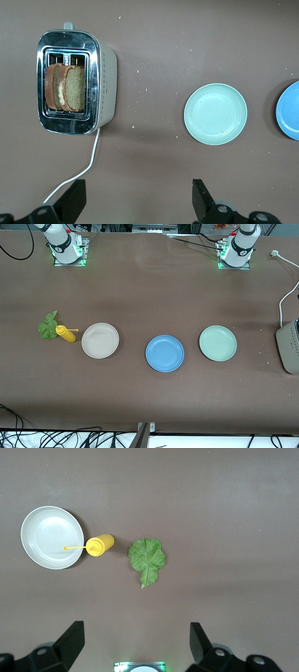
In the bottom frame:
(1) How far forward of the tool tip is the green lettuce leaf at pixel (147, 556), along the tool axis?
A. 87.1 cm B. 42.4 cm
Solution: B
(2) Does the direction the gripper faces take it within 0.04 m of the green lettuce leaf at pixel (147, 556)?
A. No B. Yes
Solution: B
